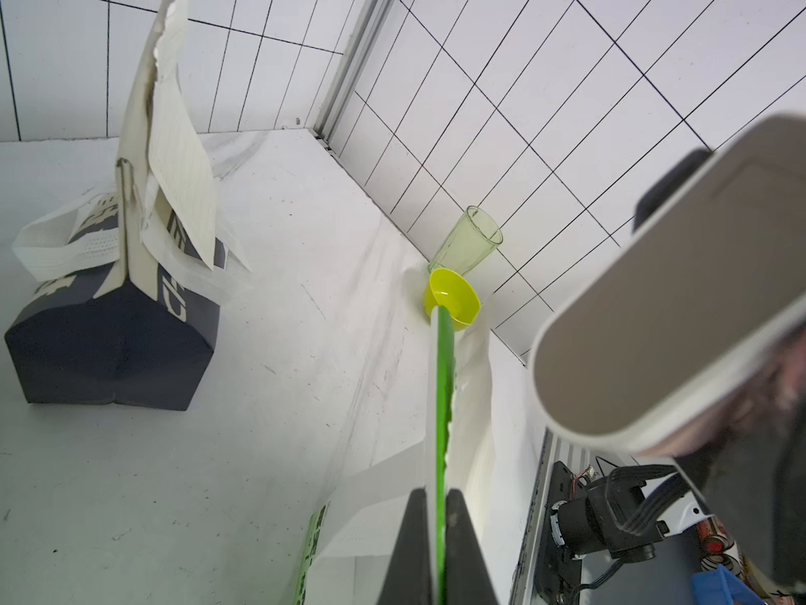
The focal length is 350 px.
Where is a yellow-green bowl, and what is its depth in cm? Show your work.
Position in the image: (450, 291)
Edges: (426, 286), (478, 312)
Apparent size = sqrt((478 - 426)^2 + (312 - 286)^2) = 58 px
Physical size: about 10.3 cm
Depth = focal length * physical size / apparent size = 350 * 10.3 / 58 = 62.2 cm
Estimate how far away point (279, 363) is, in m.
0.387
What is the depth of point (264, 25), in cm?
47.8
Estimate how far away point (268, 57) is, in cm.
52.1
